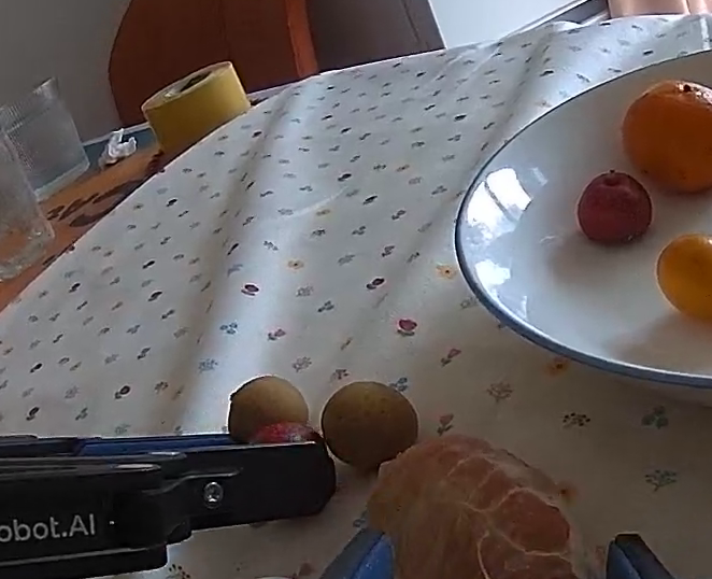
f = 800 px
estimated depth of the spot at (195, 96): 60.4 centimeters.
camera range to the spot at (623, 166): 29.3 centimeters.
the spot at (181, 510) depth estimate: 15.7 centimeters.
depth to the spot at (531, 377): 23.7 centimeters.
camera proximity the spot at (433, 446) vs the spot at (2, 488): The spot at (2, 488).
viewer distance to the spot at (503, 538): 16.0 centimeters.
